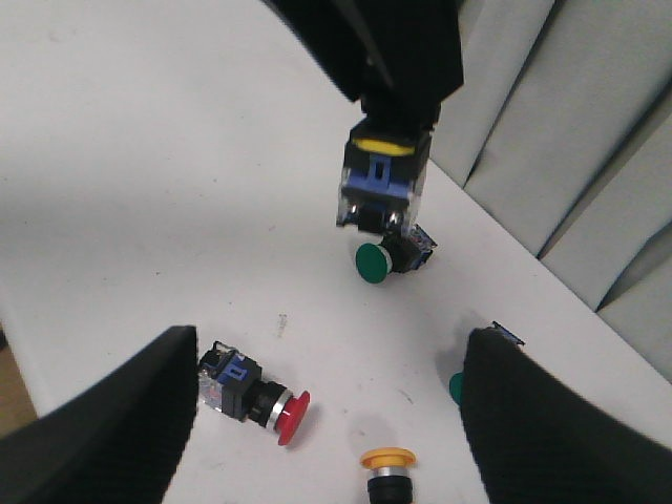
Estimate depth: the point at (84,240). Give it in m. 0.43 m
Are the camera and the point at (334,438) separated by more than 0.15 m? yes
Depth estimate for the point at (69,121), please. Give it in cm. 51 cm
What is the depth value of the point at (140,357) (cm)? 10 cm
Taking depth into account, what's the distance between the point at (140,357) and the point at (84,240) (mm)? 376 mm
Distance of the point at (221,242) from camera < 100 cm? yes
